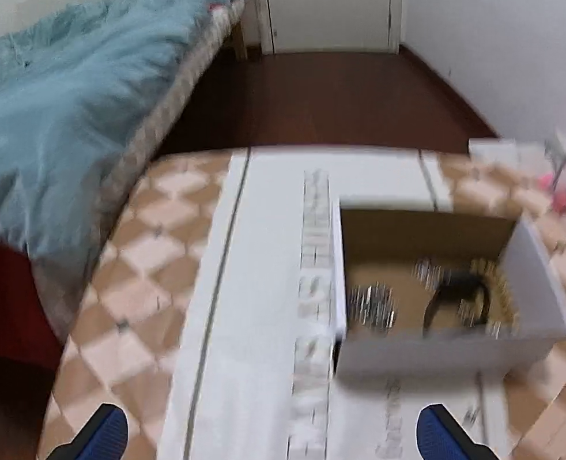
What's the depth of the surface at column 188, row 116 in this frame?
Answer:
about 1581 mm
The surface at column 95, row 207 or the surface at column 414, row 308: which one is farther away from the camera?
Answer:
the surface at column 95, row 207
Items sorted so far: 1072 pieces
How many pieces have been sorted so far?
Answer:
So far, 1072 pieces have been sorted.
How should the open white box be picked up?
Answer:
Keep it level and grip it by a side wall so the loose items inside don't spill out.
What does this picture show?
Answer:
A robot gripper is over a table with a brown and white diamond pattern, where an open box holds small metallic items and a black curved object, with a bed and a door in the background.
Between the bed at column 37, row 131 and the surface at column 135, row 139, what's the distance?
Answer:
about 217 mm
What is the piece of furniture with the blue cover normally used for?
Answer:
Sleeping or resting
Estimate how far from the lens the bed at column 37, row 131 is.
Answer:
about 344 mm
